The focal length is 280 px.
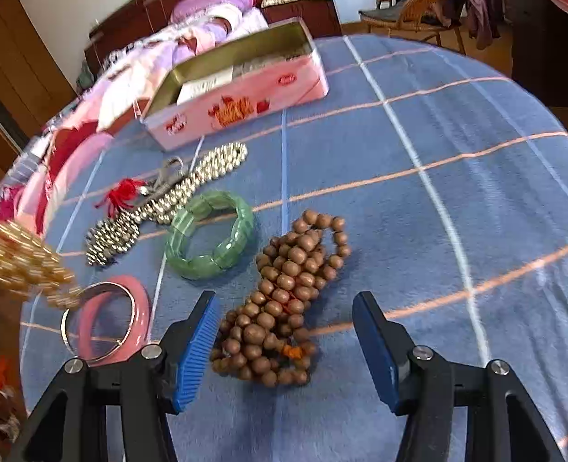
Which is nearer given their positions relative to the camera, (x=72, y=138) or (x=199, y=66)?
(x=199, y=66)

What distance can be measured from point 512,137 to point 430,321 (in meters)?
0.146

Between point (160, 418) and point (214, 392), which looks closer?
point (160, 418)

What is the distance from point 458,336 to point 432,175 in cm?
9.8

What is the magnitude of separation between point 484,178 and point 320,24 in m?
2.049

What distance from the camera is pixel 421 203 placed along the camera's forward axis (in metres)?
0.145

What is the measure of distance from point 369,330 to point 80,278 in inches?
9.94

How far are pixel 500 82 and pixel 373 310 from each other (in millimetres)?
248

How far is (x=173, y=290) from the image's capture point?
0.171 metres

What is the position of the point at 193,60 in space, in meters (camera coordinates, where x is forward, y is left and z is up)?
(0.327, 0.128, 0.239)

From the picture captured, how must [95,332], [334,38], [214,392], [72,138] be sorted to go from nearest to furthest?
1. [214,392]
2. [95,332]
3. [334,38]
4. [72,138]

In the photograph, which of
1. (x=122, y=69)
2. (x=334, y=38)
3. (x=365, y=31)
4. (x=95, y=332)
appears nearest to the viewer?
(x=95, y=332)

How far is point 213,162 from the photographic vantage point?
0.228 m

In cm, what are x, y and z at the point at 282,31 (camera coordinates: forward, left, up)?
(30.3, 0.2, 26.3)

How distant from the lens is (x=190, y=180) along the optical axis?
0.715 ft

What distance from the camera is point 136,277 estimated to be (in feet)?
0.619

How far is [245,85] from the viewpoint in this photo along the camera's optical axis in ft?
0.766

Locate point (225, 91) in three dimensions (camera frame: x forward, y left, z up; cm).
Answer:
(23.7, 5.5, 13.1)

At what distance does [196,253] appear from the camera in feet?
0.596

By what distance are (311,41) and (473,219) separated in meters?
0.221

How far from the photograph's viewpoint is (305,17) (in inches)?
61.56

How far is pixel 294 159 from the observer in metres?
0.205

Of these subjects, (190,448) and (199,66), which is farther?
(199,66)
